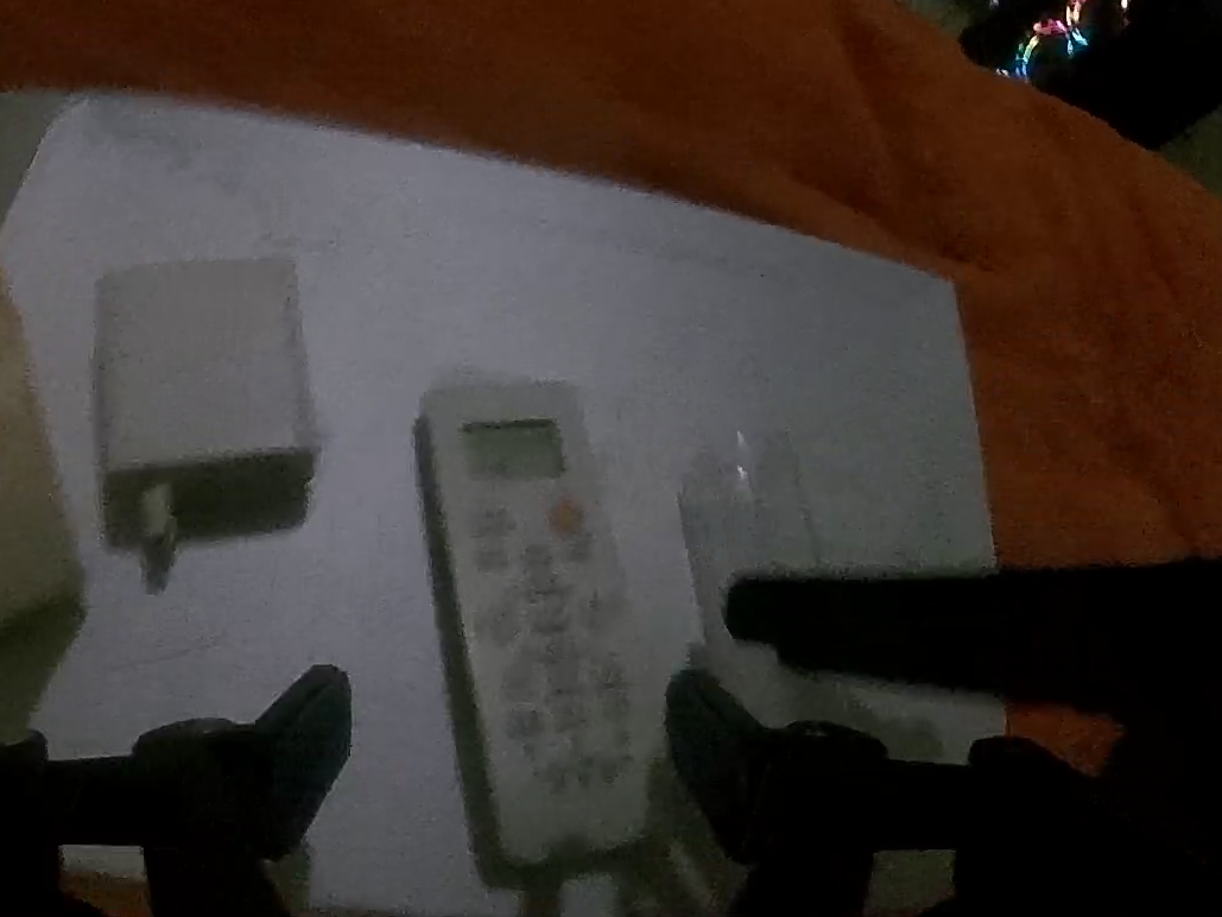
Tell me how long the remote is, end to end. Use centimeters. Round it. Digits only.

13

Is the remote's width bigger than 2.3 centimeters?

yes

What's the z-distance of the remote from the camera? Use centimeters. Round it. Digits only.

24

